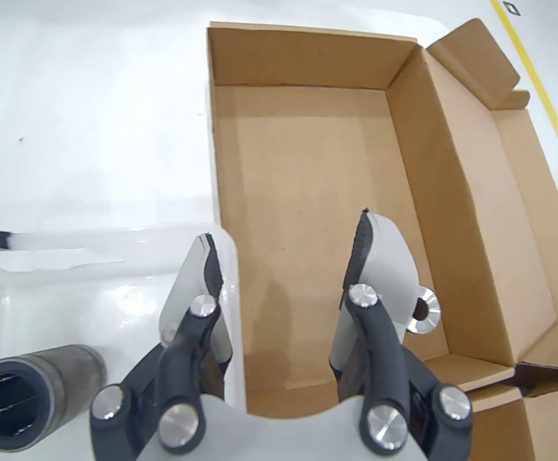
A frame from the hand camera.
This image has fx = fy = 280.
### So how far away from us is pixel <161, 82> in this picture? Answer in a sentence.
That's 11.6 in.

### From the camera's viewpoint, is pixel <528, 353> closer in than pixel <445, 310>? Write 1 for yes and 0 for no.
1

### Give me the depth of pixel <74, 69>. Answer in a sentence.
Its depth is about 11.2 in.

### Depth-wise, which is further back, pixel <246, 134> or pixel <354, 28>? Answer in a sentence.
Pixel <354, 28> is farther.

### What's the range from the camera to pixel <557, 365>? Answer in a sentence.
Its depth is about 7.2 in.

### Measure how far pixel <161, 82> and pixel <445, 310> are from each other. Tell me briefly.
Estimated: 14.6 in.

